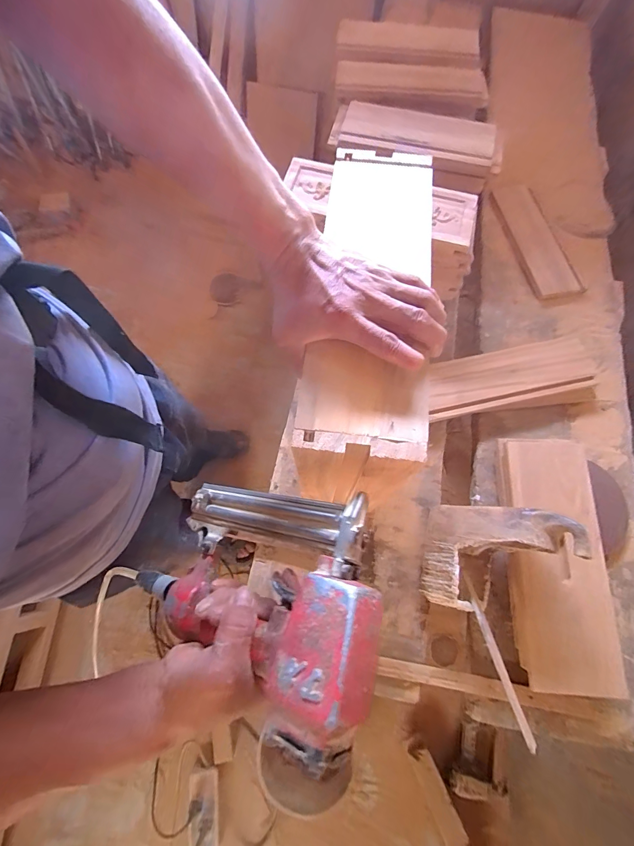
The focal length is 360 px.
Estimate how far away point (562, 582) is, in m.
0.56
